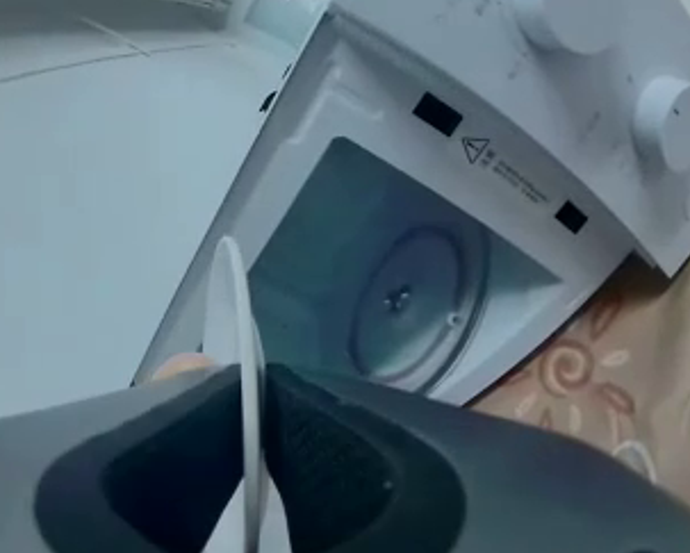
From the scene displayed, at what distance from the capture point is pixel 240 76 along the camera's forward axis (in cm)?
260.7

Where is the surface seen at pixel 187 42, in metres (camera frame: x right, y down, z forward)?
(-1.466, -2.283, 2.605)

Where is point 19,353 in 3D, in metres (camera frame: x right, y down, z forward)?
(-0.541, 0.167, 0.434)

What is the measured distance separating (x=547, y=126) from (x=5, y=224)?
0.933 metres

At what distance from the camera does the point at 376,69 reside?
129mm

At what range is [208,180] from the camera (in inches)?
46.04

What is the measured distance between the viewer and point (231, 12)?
4064 mm

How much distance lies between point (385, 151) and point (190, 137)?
57.65 inches

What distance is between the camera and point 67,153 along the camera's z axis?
79.5 cm

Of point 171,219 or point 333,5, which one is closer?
point 333,5

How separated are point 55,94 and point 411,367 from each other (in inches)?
61.51

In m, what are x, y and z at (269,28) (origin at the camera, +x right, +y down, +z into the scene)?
(-1.003, -3.782, 4.306)

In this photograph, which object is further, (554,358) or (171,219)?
(171,219)

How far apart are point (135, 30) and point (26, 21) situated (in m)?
1.094

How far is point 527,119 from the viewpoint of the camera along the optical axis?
12.4 cm

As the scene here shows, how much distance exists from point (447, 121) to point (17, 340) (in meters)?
0.709

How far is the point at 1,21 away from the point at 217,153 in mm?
1727

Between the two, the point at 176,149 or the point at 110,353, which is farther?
the point at 176,149

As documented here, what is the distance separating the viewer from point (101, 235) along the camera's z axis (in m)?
0.707

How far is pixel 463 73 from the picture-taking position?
0.109 m

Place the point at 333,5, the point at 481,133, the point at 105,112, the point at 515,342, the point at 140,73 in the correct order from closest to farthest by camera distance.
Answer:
1. the point at 333,5
2. the point at 481,133
3. the point at 515,342
4. the point at 105,112
5. the point at 140,73

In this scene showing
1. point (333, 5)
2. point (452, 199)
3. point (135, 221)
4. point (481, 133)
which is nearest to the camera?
point (333, 5)

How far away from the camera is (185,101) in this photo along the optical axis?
1.580m
